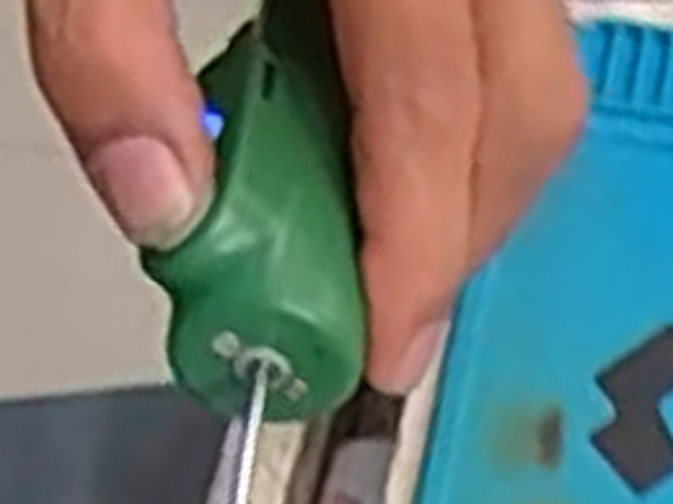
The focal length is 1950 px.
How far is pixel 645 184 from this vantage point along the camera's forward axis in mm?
427

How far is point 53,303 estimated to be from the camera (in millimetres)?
1419

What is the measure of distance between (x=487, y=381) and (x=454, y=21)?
0.332 ft

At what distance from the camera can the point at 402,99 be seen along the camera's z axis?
32.2cm

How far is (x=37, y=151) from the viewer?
1412mm

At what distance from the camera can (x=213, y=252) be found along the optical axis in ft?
1.077

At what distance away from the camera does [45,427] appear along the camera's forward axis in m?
0.609

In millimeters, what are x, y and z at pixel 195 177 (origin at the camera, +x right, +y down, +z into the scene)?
(-23, -12, 325)

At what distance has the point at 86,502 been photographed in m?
0.577

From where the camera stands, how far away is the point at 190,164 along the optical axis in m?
0.325

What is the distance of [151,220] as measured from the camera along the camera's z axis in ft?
1.081

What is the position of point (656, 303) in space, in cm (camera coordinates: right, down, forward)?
(6.8, 1.1, 41.0)

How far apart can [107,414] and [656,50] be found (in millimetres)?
234

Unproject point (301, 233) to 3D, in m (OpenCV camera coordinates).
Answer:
(-0.006, -0.003, 0.330)
